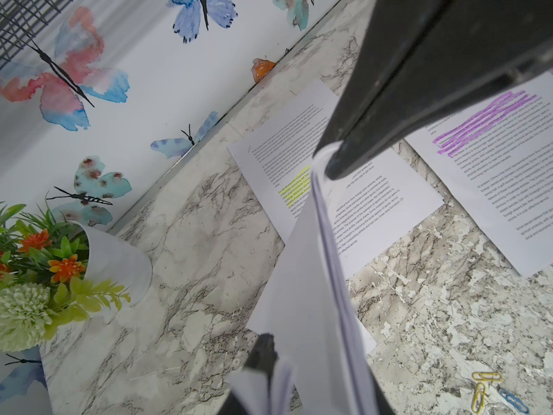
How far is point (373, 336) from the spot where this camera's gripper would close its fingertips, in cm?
23.6

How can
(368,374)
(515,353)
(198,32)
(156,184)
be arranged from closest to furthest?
(368,374), (515,353), (198,32), (156,184)

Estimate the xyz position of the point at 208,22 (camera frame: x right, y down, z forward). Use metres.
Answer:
(-0.108, -0.279, 0.394)

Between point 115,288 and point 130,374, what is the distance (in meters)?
0.168

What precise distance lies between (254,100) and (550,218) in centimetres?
47.8

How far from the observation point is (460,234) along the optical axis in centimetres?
27.8

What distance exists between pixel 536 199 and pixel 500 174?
47 mm

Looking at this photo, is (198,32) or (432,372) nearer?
(432,372)

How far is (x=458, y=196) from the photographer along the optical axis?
0.289 meters

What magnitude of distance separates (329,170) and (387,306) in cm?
26.8

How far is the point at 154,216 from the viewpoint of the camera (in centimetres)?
45.7

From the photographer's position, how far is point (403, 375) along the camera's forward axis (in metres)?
0.255

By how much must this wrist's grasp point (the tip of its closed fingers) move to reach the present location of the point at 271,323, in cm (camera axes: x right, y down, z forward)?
(-1.1, -0.2, 1.3)

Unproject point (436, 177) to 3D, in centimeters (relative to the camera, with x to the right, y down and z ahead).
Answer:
(22.7, -4.0, 30.9)

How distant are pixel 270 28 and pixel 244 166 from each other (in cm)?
25.9

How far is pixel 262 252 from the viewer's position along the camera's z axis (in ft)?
1.187

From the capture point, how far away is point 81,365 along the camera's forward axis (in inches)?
16.01

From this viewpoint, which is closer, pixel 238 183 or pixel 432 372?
pixel 432 372

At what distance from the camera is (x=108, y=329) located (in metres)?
0.412

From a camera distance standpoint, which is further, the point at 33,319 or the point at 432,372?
the point at 33,319

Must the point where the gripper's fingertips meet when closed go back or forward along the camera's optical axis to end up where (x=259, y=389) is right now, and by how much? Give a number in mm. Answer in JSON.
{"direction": "back", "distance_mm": 28}

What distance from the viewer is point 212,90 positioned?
1.520 ft

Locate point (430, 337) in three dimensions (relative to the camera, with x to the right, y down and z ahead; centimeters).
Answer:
(18.4, 14.4, 25.7)

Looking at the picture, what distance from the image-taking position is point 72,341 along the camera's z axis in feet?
1.403

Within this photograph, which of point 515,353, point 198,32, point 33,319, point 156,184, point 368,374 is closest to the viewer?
point 368,374

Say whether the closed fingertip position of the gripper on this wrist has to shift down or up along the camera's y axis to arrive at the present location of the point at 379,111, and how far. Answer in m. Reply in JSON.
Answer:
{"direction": "up", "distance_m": 0.076}

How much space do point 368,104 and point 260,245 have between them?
318 mm
